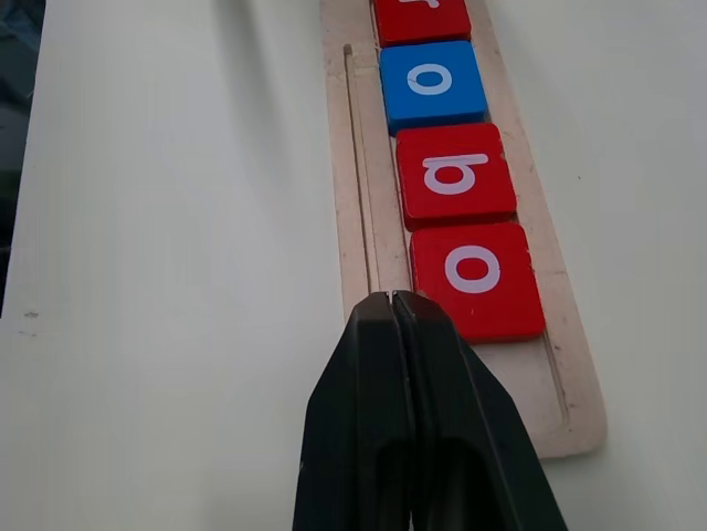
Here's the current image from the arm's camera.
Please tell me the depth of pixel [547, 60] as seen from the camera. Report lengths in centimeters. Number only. 15.6
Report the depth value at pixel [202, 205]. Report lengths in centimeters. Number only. 14.4
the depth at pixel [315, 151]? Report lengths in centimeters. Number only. 14.8
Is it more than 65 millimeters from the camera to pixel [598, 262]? yes
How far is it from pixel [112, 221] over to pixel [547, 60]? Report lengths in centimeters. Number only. 16.2
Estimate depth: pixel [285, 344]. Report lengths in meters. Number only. 0.126
